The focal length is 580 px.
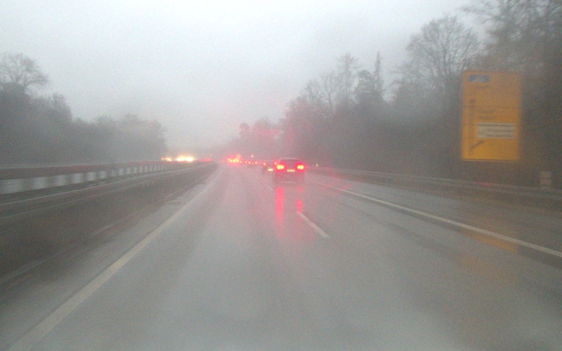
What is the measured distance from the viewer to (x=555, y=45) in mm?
26167

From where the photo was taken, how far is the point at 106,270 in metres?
7.58

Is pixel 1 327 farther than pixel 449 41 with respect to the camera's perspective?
No

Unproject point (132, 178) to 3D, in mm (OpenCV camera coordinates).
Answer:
(-5499, 119, 21316)

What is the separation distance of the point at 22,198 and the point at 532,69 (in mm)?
23366

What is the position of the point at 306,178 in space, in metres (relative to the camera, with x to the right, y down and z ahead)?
(1.54, 0.17, 35.46)

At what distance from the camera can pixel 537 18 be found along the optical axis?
26074 mm

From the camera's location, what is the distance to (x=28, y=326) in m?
5.29

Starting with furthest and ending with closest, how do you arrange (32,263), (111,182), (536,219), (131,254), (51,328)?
(536,219), (111,182), (131,254), (32,263), (51,328)

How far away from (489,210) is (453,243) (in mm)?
2601

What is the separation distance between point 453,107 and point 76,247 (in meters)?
21.6

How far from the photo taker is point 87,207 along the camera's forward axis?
12.3 meters

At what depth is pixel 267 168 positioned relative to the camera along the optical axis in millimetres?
60571

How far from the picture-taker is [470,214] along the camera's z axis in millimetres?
27089

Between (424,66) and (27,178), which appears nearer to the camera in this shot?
(27,178)

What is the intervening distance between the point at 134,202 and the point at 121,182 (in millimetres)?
3551

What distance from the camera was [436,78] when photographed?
27.3 meters

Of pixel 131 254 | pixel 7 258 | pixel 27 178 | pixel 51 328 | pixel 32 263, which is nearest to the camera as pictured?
pixel 51 328

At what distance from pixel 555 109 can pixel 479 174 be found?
430 centimetres

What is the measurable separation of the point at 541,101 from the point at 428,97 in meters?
4.93

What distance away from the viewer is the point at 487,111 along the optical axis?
27.0m

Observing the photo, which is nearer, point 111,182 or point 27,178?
point 27,178

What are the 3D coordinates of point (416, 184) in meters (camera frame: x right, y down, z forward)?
(6.40, 0.43, 27.61)
